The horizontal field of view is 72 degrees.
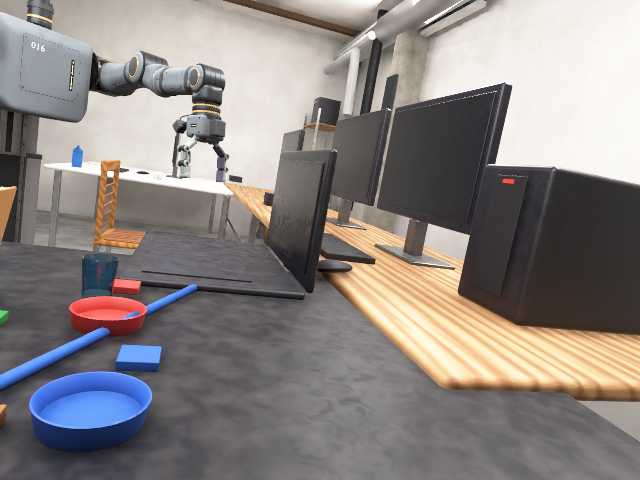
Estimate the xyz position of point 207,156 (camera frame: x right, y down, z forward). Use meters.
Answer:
(-1.566, -1.162, 6.157)

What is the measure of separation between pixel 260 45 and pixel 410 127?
4.833 metres

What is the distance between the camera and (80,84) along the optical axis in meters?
1.307

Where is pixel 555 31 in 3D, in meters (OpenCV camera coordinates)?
(1.569, -1.389, 2.948)

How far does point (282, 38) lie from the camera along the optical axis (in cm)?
614.6

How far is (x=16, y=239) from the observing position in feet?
4.668

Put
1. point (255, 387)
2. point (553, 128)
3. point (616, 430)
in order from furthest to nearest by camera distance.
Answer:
1. point (553, 128)
2. point (616, 430)
3. point (255, 387)

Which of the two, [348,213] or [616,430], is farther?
[348,213]

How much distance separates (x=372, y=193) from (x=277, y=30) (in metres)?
4.650

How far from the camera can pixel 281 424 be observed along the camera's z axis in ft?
1.660

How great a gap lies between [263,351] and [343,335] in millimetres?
191

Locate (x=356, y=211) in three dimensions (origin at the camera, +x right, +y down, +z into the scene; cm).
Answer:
(49.3, -38.5, 597.4)

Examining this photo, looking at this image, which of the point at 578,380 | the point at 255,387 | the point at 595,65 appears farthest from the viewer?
the point at 595,65

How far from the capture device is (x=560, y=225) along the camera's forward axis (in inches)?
39.95

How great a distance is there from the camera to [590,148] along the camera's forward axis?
101.35 inches

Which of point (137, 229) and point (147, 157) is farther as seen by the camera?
point (147, 157)

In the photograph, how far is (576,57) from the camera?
2.754m

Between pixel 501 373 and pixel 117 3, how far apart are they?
21.075 ft

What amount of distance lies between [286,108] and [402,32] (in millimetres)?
2205

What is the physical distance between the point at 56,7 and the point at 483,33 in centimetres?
498.3

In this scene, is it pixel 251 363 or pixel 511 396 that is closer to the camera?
pixel 251 363

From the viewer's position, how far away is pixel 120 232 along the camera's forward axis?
2.880 m

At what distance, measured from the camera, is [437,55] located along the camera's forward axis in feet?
14.470
